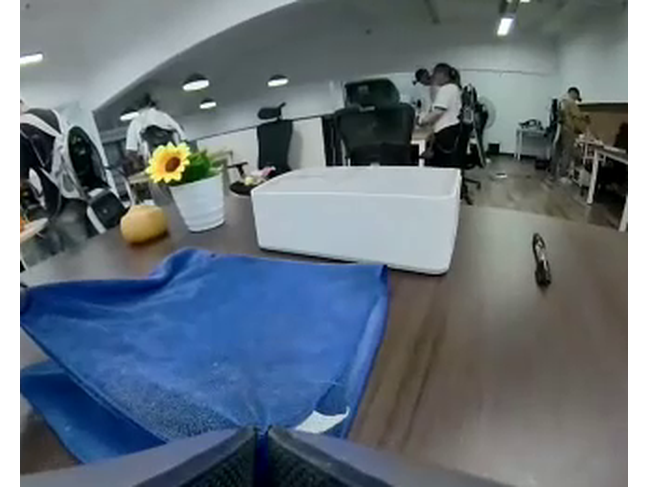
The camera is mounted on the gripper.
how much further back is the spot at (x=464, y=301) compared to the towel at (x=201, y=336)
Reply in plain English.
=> By about 0.064 meters.
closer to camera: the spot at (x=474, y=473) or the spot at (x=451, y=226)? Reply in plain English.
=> The spot at (x=474, y=473) is closer.
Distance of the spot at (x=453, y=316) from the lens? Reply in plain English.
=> Its depth is about 0.241 meters.
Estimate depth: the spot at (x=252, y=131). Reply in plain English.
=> Looks like 2.936 meters.
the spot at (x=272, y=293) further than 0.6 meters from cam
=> No
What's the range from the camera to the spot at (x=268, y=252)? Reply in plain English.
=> 0.391 meters from the camera.
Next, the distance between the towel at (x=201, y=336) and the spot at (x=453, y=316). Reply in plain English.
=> That's roughly 0.215 meters.
